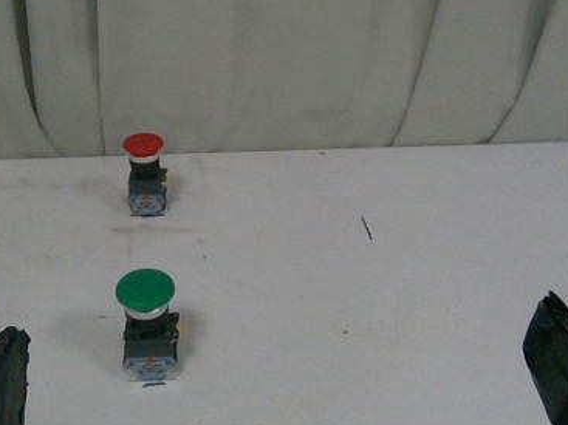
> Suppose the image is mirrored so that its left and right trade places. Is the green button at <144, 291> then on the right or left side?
right
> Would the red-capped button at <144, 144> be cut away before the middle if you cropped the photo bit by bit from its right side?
no
